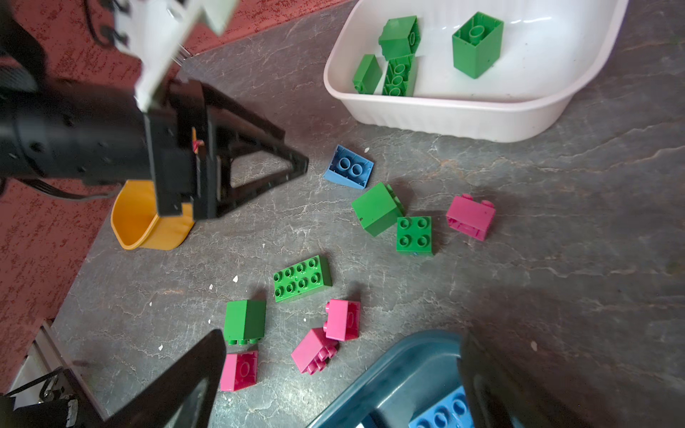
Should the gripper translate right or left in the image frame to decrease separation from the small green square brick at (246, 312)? left
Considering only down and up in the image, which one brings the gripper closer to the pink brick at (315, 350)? down
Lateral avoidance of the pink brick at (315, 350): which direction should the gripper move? right
